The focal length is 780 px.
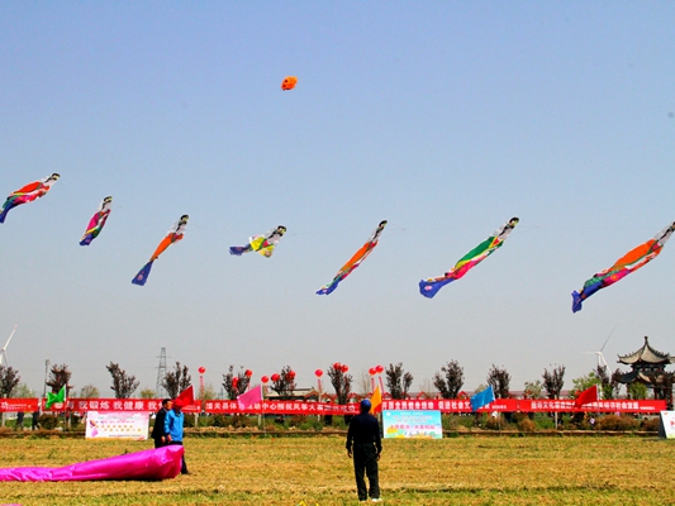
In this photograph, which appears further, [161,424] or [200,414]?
[200,414]

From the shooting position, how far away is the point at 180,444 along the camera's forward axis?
44.0 ft

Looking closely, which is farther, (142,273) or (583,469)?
(142,273)

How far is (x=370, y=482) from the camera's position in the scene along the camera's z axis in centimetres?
1000

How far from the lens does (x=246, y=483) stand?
11785 millimetres

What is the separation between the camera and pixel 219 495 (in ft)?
34.1

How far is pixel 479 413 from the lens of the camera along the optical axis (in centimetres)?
3620

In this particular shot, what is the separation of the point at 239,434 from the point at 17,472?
18.4 meters

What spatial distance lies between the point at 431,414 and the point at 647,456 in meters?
10.8

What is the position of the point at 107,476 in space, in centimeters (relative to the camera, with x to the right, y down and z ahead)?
(-354, 343, 1199)

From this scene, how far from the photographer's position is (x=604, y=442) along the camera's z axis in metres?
25.5

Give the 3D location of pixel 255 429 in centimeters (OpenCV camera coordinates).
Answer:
(-332, 713, 3161)

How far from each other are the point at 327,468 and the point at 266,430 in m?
16.3

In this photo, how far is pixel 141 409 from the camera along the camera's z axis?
31833 mm

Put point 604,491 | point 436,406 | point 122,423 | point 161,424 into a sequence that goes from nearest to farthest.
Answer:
point 604,491, point 161,424, point 122,423, point 436,406

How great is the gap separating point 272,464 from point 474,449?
737 cm

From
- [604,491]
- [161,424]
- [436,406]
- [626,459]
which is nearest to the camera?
[604,491]

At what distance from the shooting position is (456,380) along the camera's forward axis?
52.8m

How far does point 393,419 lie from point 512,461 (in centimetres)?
1139

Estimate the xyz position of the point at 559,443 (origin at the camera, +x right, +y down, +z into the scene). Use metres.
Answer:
(6.93, 5.96, 24.64)

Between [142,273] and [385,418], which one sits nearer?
[142,273]

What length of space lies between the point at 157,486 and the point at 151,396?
191ft

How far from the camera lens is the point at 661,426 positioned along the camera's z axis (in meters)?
26.7
